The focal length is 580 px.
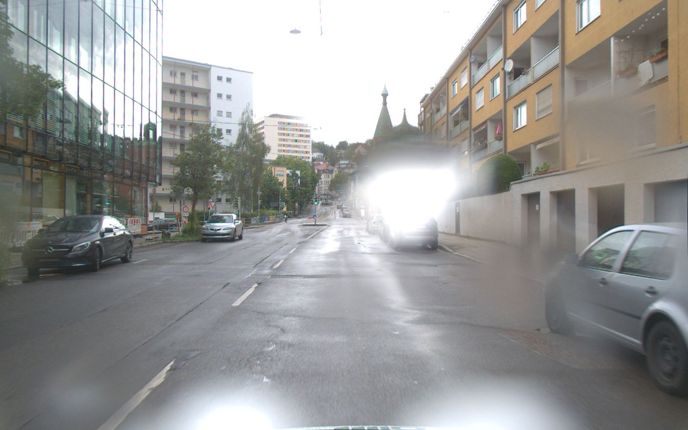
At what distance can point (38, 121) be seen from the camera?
11798 mm

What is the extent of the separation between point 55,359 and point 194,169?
87.5ft

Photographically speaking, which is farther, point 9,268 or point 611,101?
point 611,101

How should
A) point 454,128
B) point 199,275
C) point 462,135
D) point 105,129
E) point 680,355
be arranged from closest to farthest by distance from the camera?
point 680,355 < point 199,275 < point 105,129 < point 462,135 < point 454,128

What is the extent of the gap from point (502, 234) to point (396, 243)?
488cm

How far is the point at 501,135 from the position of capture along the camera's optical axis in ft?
122

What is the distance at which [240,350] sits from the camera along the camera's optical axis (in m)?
6.82

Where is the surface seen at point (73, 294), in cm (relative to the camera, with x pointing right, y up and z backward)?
(-538, -154, -1129)

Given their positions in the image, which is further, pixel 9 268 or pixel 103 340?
pixel 9 268

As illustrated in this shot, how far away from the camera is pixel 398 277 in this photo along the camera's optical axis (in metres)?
14.1

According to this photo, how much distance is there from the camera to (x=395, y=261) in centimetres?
1874

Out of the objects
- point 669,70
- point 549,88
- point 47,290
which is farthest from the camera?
point 549,88

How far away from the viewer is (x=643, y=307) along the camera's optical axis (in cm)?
554

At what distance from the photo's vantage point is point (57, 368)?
6.07m

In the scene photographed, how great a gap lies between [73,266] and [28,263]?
1183mm

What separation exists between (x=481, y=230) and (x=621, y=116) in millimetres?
9760

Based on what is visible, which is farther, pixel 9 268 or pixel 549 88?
pixel 549 88

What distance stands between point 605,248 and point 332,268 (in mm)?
9922

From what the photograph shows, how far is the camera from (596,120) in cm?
2392

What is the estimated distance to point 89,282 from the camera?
43.4 ft

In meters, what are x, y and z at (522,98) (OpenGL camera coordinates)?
(9.97, 6.18, -33.30)

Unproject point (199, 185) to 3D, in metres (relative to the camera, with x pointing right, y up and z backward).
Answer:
(-8.57, 1.41, -32.93)

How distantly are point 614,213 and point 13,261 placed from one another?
15.2 metres
